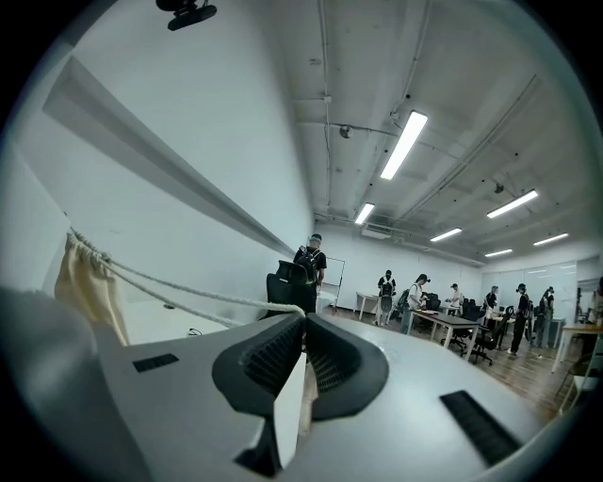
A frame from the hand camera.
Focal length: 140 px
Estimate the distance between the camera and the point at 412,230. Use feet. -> roughly 14.3 feet
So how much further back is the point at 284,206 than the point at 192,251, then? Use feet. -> roughly 3.8 feet
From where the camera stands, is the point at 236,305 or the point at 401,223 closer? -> the point at 236,305
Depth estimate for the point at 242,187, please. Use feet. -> roughly 3.4 feet
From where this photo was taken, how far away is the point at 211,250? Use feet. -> roughly 3.5 feet
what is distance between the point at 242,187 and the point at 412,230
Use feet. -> roughly 18.1 feet
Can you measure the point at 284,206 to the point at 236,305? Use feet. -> roughly 4.9 feet
